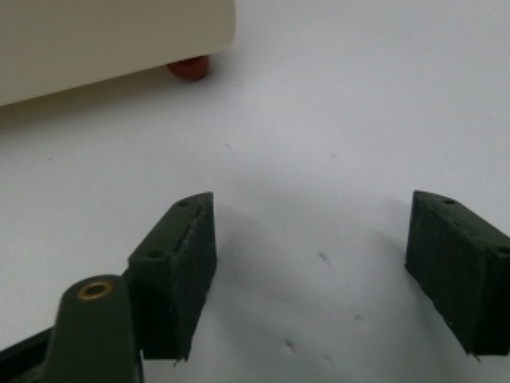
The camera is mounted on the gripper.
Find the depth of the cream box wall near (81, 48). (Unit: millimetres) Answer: 117
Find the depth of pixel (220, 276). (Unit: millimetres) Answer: 103
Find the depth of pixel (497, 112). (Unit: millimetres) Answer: 129
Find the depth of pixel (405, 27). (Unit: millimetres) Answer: 158
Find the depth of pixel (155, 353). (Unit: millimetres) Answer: 66
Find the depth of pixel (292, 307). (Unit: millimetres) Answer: 98
